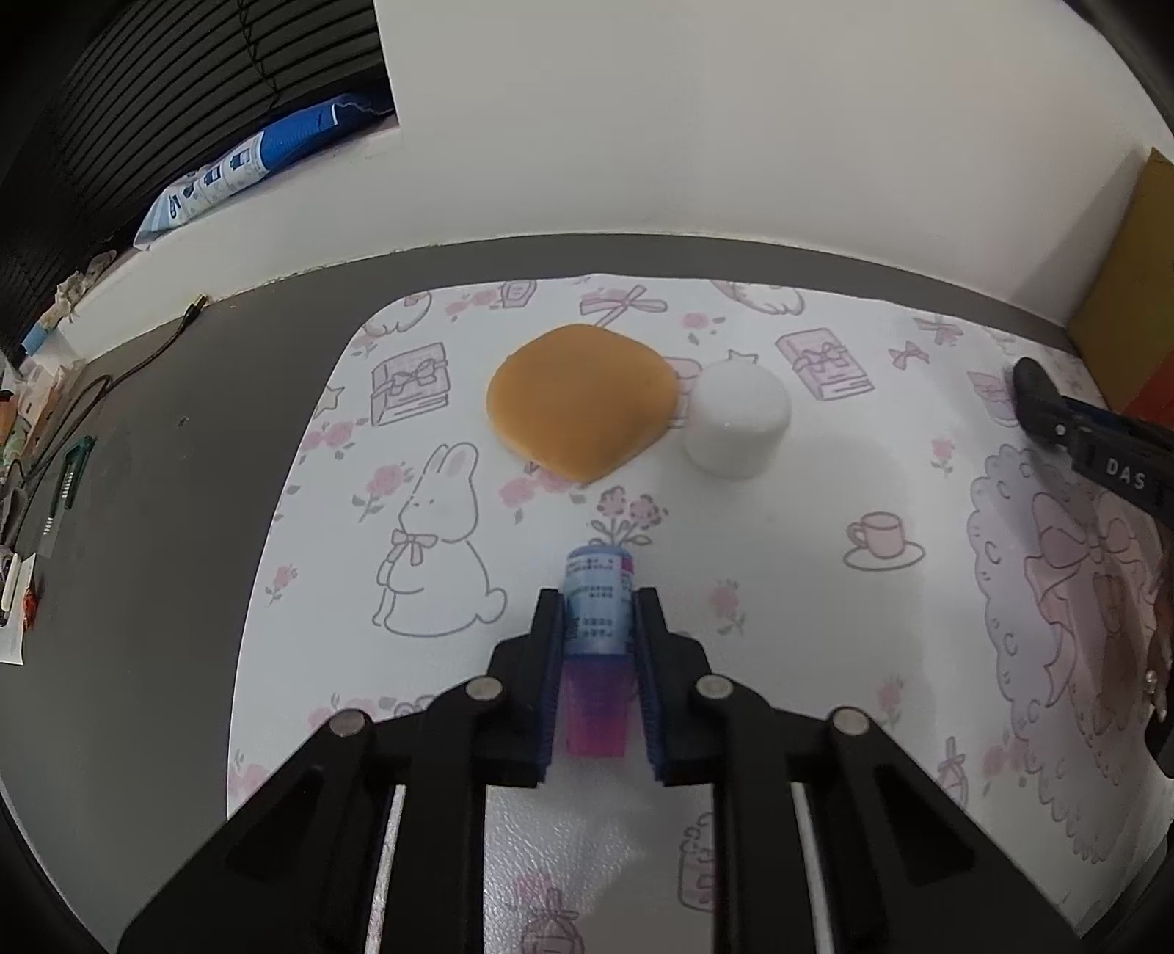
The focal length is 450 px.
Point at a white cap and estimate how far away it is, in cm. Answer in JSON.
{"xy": [739, 409], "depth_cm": 13.4}
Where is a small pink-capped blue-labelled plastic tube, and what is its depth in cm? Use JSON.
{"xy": [596, 588], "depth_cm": 11.2}
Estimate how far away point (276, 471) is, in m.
0.16
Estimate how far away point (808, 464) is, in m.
0.15
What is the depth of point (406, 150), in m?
0.18
